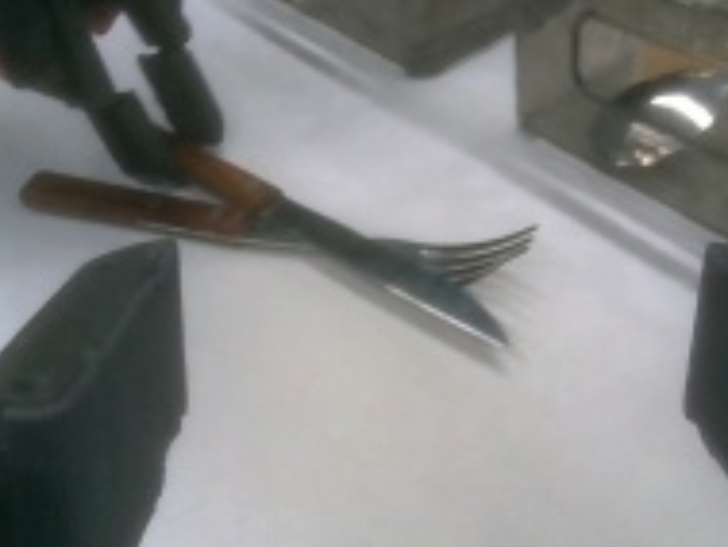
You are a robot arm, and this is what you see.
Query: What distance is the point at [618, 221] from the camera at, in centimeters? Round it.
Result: approx. 28 centimeters
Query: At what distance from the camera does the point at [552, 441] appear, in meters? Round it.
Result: approx. 0.23 meters
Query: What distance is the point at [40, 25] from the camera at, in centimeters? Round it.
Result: approx. 27 centimeters
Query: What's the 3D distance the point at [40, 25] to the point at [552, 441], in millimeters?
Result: approx. 207 millimeters
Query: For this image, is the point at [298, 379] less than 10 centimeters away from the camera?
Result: no
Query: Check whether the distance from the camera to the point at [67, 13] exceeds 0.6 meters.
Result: no
